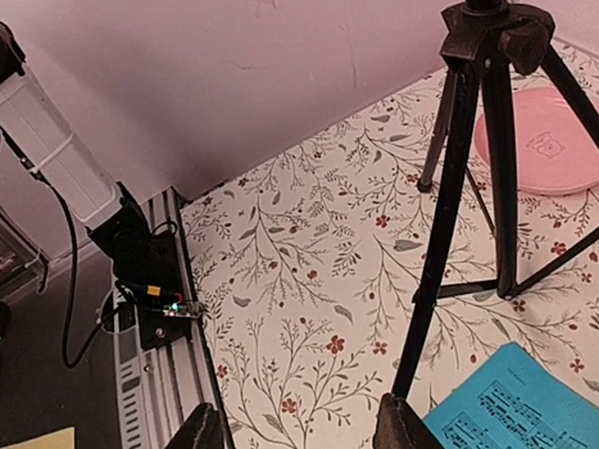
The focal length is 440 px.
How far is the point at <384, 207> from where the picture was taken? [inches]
approx. 20.8 in
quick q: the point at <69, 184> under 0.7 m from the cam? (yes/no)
yes
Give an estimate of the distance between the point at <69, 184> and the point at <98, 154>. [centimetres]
approx. 26.3 cm
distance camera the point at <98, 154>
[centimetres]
approx. 66.5 cm
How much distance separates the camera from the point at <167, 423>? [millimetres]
approx. 427 mm
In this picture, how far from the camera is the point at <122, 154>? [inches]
approx. 26.8 in
